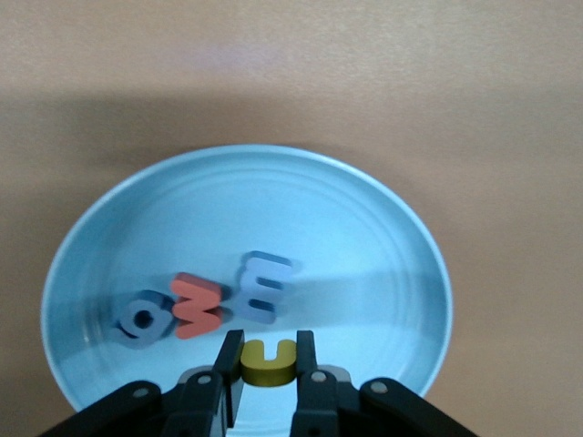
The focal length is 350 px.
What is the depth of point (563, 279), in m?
0.203
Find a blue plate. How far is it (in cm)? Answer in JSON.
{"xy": [371, 290], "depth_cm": 19.0}
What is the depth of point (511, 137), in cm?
17.1
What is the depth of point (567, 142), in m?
0.174
